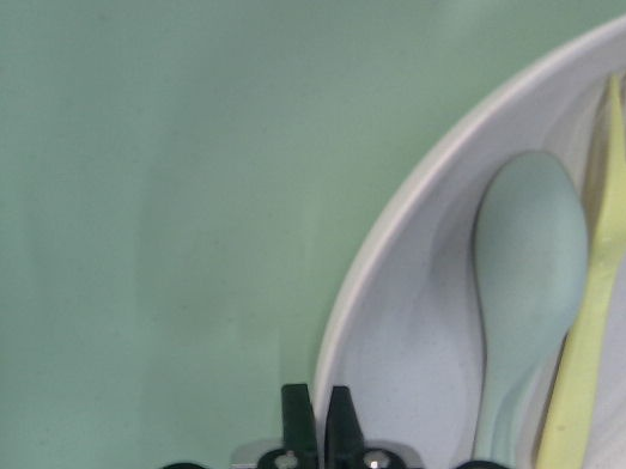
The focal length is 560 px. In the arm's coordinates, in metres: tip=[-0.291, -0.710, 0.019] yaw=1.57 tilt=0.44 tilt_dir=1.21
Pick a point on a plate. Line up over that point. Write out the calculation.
Plate: at (403, 332)
Where the gripper would land: (317, 421)
Error right in the picture ≈ 0.035 m
Error up in the picture ≈ 0.016 m
Picture right, in the arm's axes = (cos(yaw), sin(yaw)) = (cos(1.57), sin(1.57)) = (0.001, 1.000)
Picture up, in the arm's axes = (-sin(yaw), cos(yaw)) = (-1.000, 0.001)
Move = error right * picture right + error up * picture up = 0.035 * (0.001, 1.000) + 0.016 * (-1.000, 0.001) = (-0.016, 0.035) m
Target = tip + move = (-0.291, -0.710) + (-0.016, 0.035) = (-0.307, -0.675) m
Distance to move = sqrt((-0.016)^2 + 0.035^2) = 0.038 m
Lined up before moving (within 0.02 m)? 0.038 >= 0.02, so no
